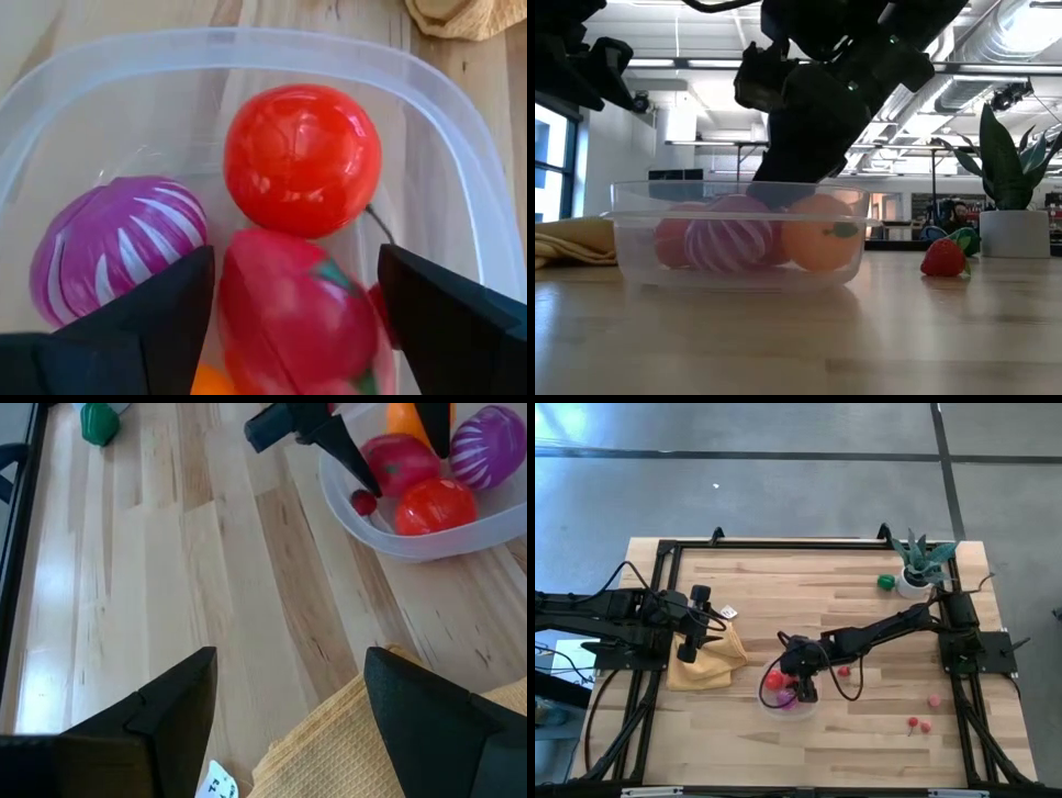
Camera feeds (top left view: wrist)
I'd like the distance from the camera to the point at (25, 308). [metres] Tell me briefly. The point at (25, 308) has a depth from the camera of 0.151m.
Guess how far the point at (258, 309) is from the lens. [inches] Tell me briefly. In camera coordinates, the point at (258, 309) has a depth of 3.4in.
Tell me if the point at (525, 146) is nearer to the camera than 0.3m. Yes
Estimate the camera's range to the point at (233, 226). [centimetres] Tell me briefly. The estimated depth of the point at (233, 226) from the camera is 15.4cm.
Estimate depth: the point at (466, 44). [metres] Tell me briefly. The point at (466, 44) has a depth from the camera of 0.174m.
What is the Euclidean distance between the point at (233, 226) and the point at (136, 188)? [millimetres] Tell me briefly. The real-world distance between the point at (233, 226) and the point at (136, 188) is approximately 52mm.
